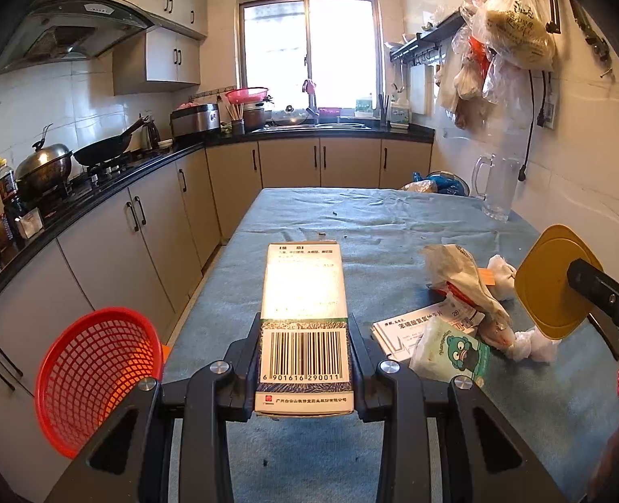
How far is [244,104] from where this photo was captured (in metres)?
1.509

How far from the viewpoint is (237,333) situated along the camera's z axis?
227 mm

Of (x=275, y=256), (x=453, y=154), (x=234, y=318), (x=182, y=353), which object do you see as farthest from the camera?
(x=453, y=154)

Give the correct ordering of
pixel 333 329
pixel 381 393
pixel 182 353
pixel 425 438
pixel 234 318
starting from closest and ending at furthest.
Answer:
1. pixel 425 438
2. pixel 381 393
3. pixel 333 329
4. pixel 182 353
5. pixel 234 318

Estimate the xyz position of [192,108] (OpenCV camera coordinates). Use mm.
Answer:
(-710, -881, 1210)

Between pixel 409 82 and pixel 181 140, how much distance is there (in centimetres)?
165.0

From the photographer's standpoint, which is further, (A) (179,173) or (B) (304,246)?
(A) (179,173)

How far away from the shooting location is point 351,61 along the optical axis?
1.536 m

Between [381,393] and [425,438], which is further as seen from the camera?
[381,393]

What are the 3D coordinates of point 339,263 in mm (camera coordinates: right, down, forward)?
(13, 5, 108)

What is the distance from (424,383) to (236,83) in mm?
2153

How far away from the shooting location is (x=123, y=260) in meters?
0.741

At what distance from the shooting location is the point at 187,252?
1259 millimetres

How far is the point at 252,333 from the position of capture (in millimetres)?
92

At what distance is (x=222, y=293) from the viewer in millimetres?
277

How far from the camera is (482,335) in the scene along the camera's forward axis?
0.204 metres

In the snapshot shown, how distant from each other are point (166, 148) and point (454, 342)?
1673 millimetres

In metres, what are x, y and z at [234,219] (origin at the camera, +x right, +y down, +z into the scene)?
(-0.521, -0.221, 1.654)

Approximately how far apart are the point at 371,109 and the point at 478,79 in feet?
3.854

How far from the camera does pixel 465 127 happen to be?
87.1 cm

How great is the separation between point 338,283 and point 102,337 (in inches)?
13.43

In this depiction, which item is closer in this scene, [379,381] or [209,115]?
[379,381]

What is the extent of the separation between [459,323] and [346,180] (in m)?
1.347
